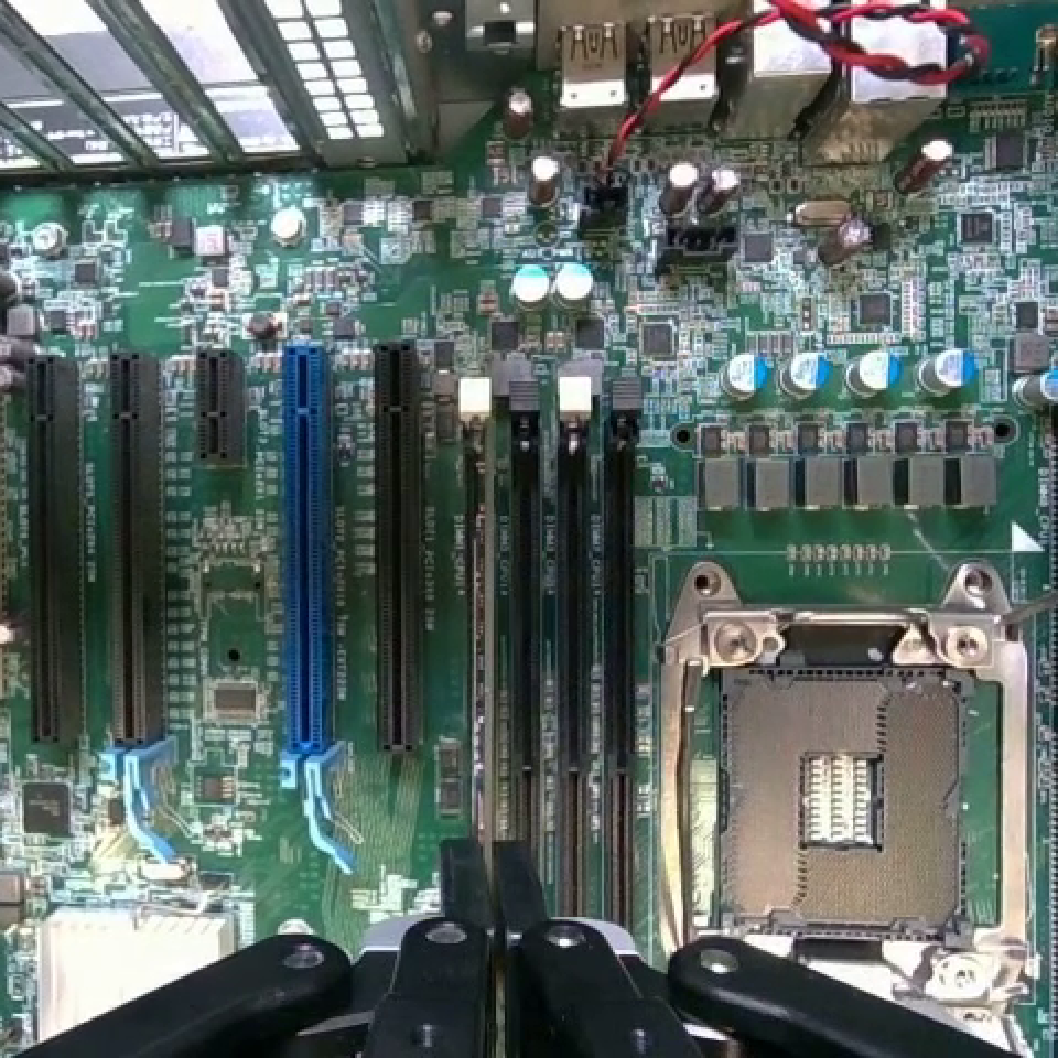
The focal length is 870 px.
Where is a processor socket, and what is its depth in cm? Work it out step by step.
Pixel: (838, 774)
Endpoints: (657, 801), (1032, 801)
Size in pixels = 1032 - 657 = 375 px
True size ≈ 7.9 cm
Depth = focal length · true size / size in pixels = 870 · 7.9 / 375 = 18.3 cm
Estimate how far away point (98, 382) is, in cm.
20.6
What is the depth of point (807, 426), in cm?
18.8
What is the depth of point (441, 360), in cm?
19.8
